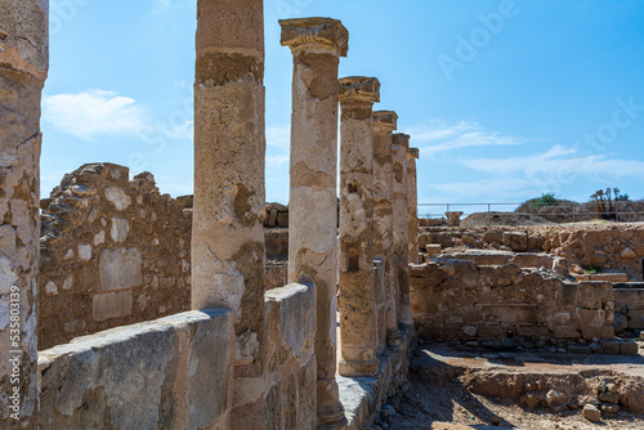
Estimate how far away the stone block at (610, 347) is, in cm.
1049.6
